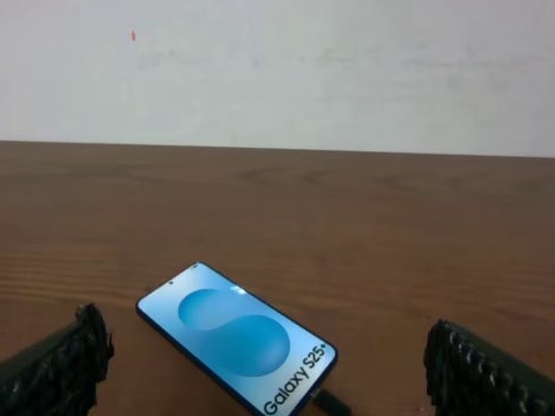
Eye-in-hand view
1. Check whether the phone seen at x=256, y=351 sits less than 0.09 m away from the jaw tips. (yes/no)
No.
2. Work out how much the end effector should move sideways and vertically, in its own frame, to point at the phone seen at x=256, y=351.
Left by 0.008 m, down by 0.143 m.
